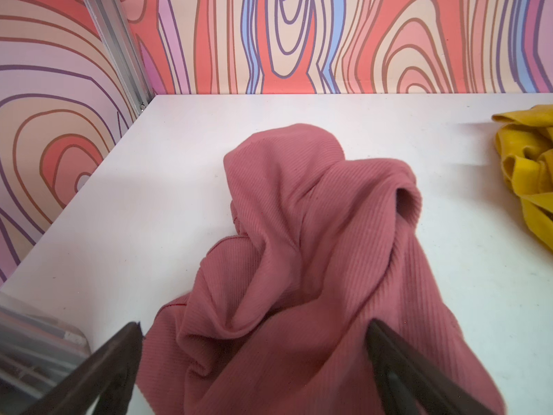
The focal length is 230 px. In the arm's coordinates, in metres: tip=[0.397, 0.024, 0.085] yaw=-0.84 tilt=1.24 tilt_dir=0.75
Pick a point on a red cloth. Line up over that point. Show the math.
Red cloth: pixel (257, 300)
Spot straight below the gripper: (257, 376)
Gap right in the image ≈ 0.003 m
Gap up in the image ≈ 0.024 m
Image right, in the arm's axes = (cos(yaw), sin(yaw)) = (cos(-0.84), sin(-0.84)) = (0.667, -0.745)
Image up, in the arm's axes = (-sin(yaw), cos(yaw)) = (0.745, 0.667)
Move = gap right * image right + gap up * image up = 0.003 * (0.667, -0.745) + 0.024 * (0.745, 0.667) = (0.020, 0.014) m
Target = tip + move = (0.397, 0.024) + (0.020, 0.014) = (0.417, 0.038) m
Length of the move = sqrt(0.020^2 + 0.014^2) = 0.024 m
Already lined up (within 0.02 m)? 0.024 >= 0.02, so no
